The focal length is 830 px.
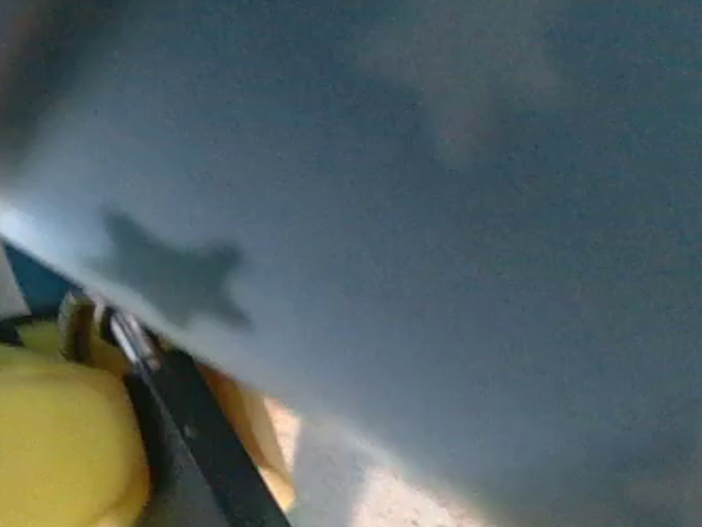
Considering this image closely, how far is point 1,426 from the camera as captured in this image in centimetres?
9.7

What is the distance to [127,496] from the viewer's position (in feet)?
0.320

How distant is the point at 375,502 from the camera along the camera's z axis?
13.04 inches

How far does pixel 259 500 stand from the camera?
93mm

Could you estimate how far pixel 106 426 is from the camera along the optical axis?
0.320ft

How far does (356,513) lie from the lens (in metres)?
0.352

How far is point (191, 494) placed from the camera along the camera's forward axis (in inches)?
3.73

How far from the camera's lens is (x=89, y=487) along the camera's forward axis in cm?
9.6
